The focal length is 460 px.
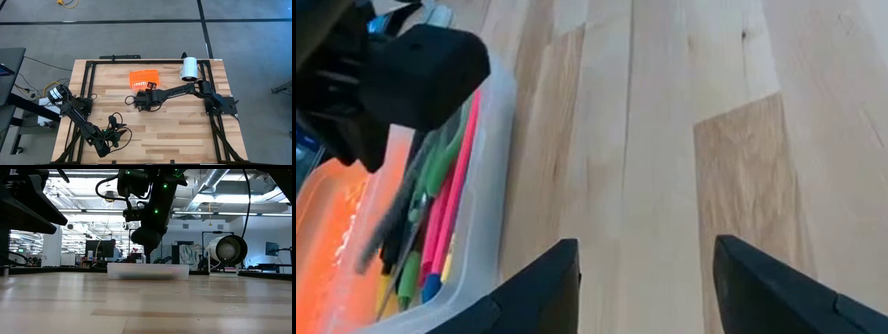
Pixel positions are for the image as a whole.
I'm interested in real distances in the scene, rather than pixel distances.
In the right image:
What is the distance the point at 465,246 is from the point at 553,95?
5.34 inches

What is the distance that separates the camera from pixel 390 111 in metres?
0.221

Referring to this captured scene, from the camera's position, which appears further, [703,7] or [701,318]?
[703,7]

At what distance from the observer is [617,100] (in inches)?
11.61

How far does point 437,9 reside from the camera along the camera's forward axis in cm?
63.9

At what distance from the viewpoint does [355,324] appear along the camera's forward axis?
0.314 metres

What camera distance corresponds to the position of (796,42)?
0.747 feet

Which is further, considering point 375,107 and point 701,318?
point 375,107

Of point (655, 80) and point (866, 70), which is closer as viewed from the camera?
point (866, 70)

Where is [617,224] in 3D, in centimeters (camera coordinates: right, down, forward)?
(1.3, 3.0, 24.0)

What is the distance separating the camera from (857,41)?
20.6cm

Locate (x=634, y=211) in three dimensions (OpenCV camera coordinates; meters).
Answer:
(0.022, 0.023, 0.237)

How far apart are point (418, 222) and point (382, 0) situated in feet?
0.989

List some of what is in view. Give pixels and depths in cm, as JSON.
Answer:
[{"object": "box", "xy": [457, 276], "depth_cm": 25.2}]

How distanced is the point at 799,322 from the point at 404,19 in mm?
770

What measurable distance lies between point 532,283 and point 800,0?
0.230m

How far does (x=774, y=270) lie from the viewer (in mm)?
83

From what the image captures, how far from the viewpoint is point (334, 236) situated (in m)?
0.451
